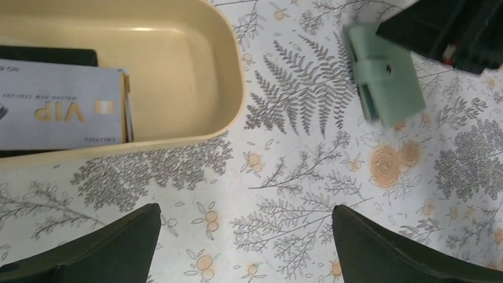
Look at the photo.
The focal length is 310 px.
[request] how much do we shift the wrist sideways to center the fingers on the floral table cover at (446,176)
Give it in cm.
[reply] right by 23.5 centimeters
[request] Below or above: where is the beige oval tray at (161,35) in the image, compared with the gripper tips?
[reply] above
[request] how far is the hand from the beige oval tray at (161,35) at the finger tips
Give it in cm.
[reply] ~16.7 centimeters
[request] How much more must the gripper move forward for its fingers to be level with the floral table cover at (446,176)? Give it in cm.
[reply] ~15.0 centimeters
